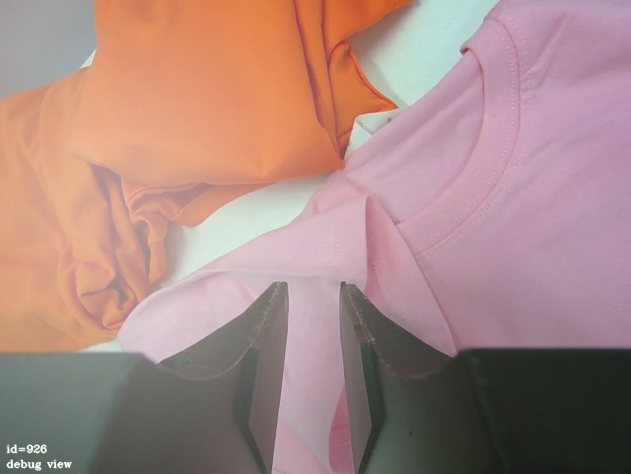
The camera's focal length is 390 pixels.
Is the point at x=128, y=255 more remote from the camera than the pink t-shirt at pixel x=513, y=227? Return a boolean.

True

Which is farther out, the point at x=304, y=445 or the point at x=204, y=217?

The point at x=204, y=217.

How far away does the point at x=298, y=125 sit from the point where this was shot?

Approx. 0.196 m.

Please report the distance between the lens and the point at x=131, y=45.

Approx. 0.226 m.

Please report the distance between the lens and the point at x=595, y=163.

Approx. 0.176 m.

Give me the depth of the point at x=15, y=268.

Approx. 0.271 m.

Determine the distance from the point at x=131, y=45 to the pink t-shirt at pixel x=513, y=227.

Approx. 0.233 m.

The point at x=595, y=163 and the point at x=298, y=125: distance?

Approx. 0.140 m.

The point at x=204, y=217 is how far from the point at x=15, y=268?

Approx. 0.142 m.

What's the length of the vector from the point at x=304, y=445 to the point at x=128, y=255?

Approx. 0.158 m.

